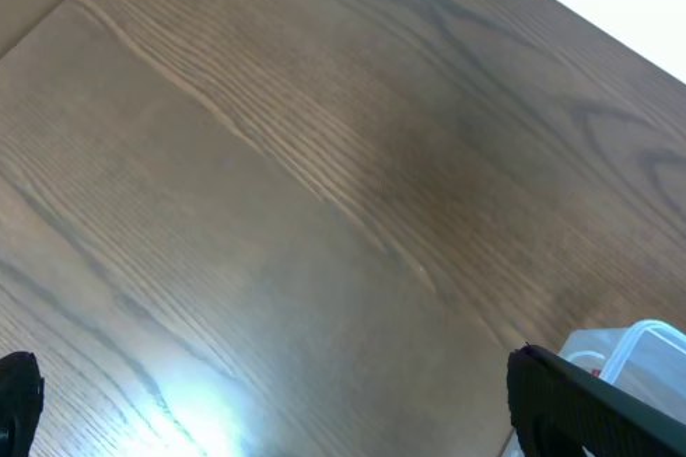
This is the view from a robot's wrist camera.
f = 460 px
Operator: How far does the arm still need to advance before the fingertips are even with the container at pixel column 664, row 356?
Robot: about 8.1 inches
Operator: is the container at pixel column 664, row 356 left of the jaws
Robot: nope
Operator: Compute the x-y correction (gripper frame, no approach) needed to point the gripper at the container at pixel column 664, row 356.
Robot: 12.0 inches to the right; 7.7 inches down
